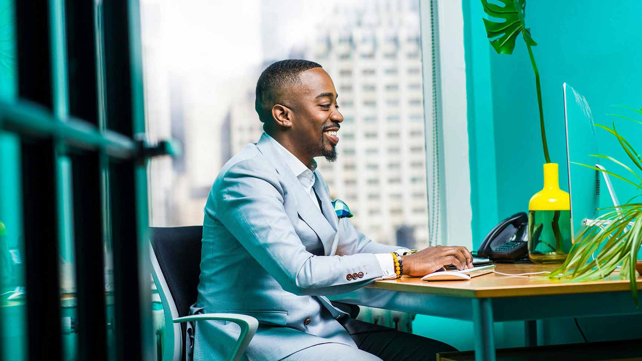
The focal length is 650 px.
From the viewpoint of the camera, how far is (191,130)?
9.47 feet

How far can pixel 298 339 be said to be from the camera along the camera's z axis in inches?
66.6

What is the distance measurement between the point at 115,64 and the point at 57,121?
182mm

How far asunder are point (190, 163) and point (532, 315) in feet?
6.28

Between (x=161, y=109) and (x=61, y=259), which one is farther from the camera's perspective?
(x=161, y=109)

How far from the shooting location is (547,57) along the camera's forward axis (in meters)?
2.80

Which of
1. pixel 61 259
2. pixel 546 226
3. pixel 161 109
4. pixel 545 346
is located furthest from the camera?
pixel 161 109

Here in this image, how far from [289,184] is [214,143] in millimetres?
1062

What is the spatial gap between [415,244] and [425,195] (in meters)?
0.25

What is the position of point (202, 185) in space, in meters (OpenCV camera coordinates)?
(-0.53, 0.02, 2.87)

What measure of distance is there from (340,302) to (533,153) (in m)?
1.29

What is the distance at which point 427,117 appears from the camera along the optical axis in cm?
318

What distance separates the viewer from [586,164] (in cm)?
176

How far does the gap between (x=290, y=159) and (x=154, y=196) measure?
3.10 ft

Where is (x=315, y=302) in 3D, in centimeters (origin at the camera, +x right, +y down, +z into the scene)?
(-2, 37, 193)

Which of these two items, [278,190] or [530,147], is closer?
[278,190]

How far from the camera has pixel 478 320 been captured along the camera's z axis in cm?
124

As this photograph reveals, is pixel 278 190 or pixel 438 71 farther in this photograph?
pixel 438 71

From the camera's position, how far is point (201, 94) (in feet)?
9.54

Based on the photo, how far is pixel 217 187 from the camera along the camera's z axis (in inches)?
72.7

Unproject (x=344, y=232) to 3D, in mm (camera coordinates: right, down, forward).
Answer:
(86, 191, 2357)

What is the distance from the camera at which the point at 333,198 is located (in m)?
3.02

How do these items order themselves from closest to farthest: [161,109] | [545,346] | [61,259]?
[61,259], [545,346], [161,109]
